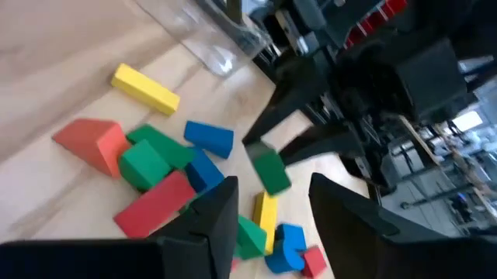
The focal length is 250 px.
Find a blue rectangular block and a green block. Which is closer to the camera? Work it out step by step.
Blue rectangular block: at (211, 138), depth ≈ 31.4 cm
Green block: at (178, 155), depth ≈ 25.5 cm
Comparison: 25.5 < 31.4
Answer: green block
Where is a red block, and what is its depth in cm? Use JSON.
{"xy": [140, 219], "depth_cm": 21.0}
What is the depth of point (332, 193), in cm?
8.7
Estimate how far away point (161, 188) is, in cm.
22.5
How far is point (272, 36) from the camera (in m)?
0.230
